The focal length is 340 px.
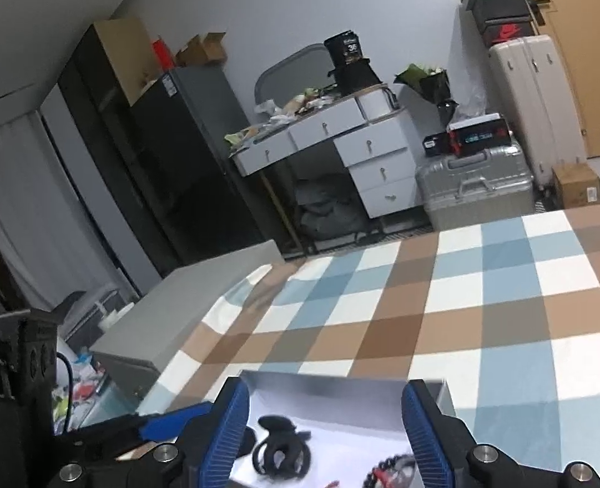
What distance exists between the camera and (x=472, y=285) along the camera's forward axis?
0.339 meters

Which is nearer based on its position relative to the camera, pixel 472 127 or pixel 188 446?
pixel 188 446

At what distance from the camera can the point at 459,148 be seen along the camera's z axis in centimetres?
121.0

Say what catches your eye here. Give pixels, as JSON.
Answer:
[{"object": "black bead bracelet", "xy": [381, 478]}]

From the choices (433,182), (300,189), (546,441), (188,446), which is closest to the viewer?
(188,446)

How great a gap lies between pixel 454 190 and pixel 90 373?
1504mm

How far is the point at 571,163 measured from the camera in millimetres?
1110

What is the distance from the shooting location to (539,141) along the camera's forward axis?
117.1 centimetres

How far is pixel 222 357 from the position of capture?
17.99 inches

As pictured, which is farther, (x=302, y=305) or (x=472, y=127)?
(x=472, y=127)

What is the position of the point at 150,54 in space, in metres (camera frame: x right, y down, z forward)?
(-1.209, -1.564, 2.276)

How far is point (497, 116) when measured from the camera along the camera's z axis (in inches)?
42.91

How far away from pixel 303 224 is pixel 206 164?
2.330ft

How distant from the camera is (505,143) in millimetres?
1113

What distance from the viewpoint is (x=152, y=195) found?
2.479 m

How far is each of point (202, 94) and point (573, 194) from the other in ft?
6.702

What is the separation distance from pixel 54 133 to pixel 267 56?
7.302ft

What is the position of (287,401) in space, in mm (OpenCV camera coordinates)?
(-12, 133, 270)
